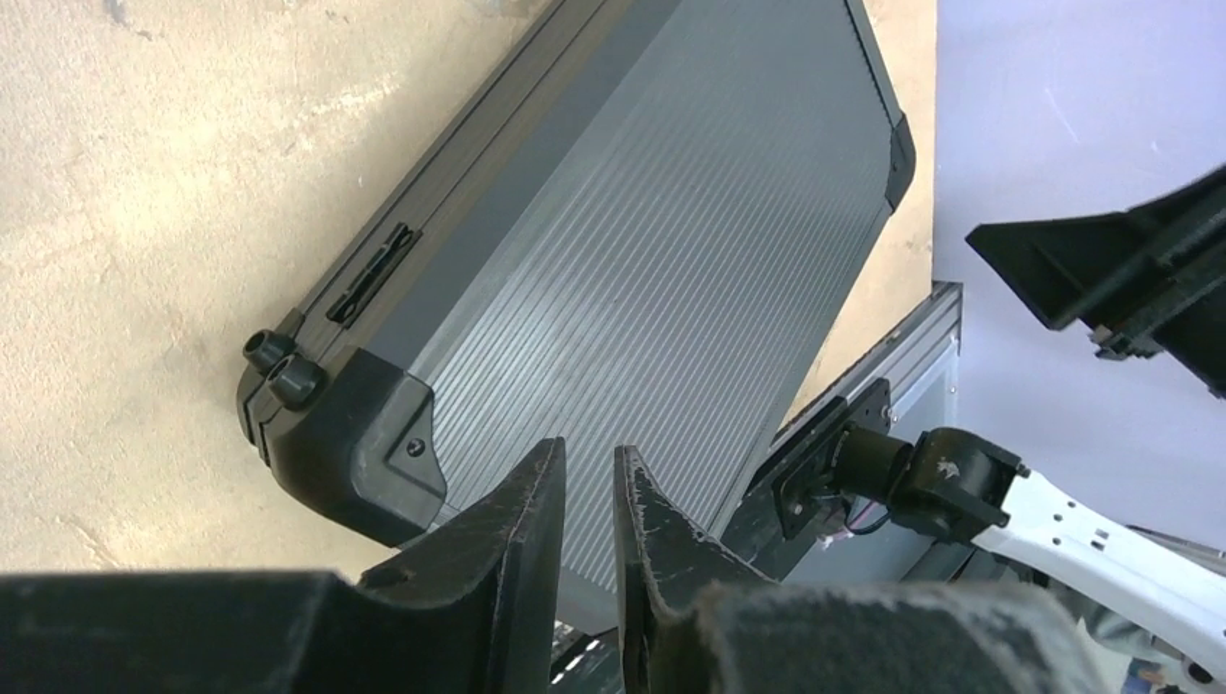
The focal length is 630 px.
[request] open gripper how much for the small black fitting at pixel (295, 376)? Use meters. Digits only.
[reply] 0.014
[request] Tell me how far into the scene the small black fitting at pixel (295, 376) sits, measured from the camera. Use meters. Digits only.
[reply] 0.190
